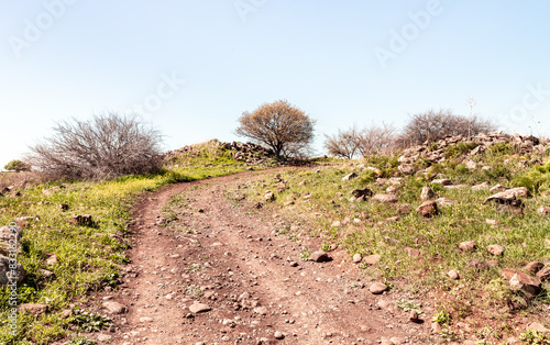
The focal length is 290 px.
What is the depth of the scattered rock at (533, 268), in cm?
442.2
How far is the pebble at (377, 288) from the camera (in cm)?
513.3
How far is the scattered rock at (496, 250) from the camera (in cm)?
508.4
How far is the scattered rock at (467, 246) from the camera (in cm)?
540.4
